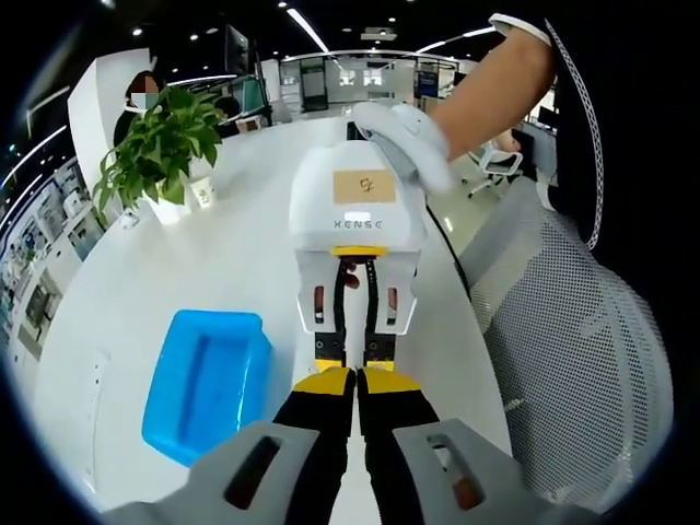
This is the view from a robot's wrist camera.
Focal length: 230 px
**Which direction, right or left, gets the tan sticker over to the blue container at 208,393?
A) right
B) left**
B

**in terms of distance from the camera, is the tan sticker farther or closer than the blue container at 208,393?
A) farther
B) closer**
B

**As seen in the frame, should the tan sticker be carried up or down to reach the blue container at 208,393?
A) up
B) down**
B

